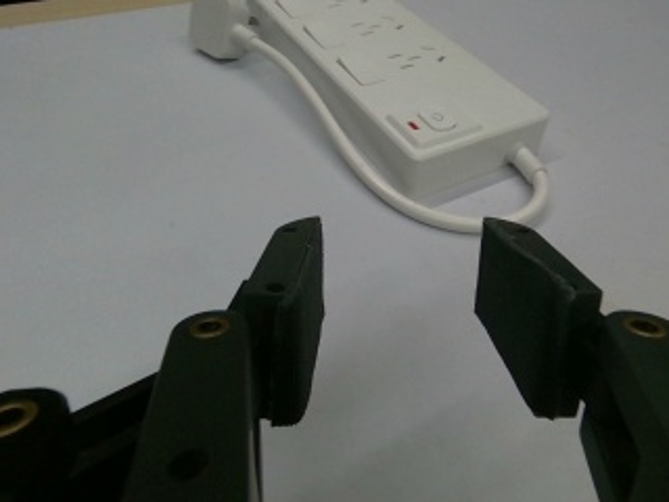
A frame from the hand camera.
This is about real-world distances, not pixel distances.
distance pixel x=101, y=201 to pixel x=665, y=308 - 0.248 m.
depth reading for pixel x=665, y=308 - 0.174 m.
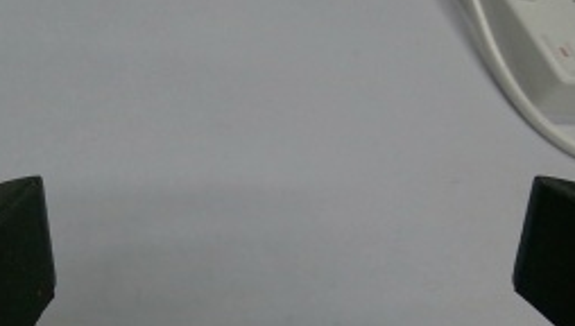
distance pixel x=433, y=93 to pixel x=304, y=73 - 0.073 m.
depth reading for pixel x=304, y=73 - 0.229 m.
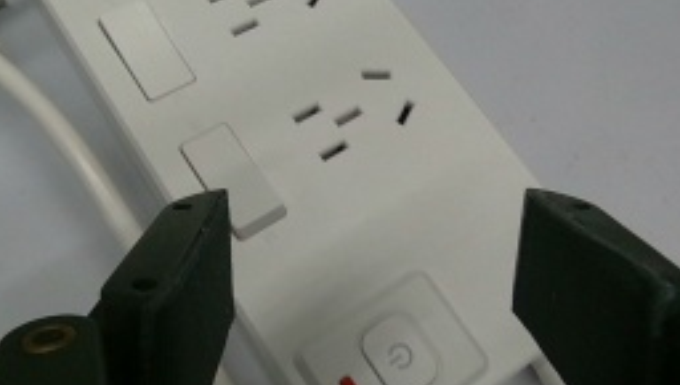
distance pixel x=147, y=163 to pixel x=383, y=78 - 0.066 m.
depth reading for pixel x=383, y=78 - 0.160 m.
